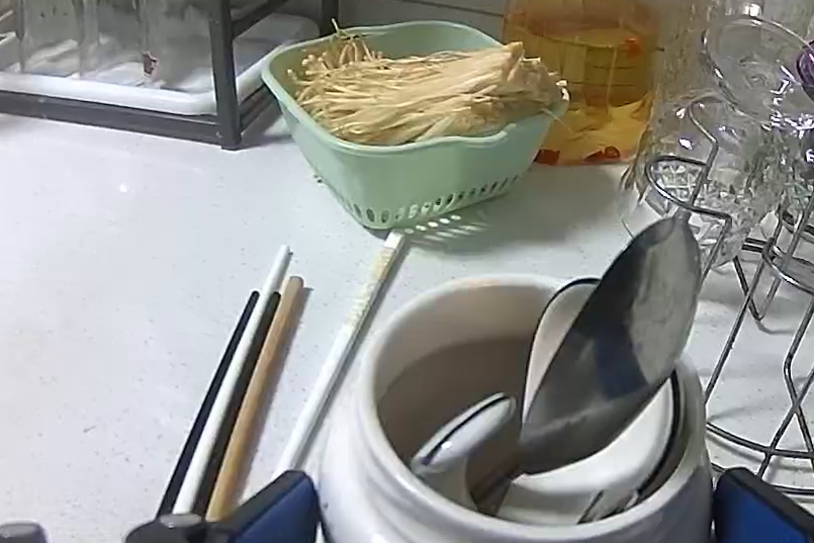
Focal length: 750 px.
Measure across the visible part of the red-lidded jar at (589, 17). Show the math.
Physical span: about 8.9 cm
Endpoints: (505, 12), (659, 22)
Apparent span = sqrt((659 - 505)^2 + (22 - 12)^2) = 154 px
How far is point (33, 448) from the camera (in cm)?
25.2
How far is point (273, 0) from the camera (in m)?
0.424
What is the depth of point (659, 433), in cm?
11.7
